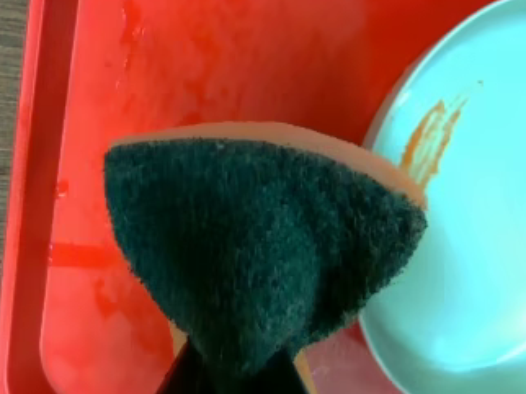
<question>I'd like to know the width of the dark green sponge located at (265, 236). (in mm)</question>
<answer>That'd be about 36 millimetres.</answer>
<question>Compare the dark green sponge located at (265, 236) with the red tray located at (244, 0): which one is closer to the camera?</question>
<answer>That's the dark green sponge.</answer>
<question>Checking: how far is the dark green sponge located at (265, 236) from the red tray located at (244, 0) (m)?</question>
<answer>Straight line: 0.123 metres.</answer>
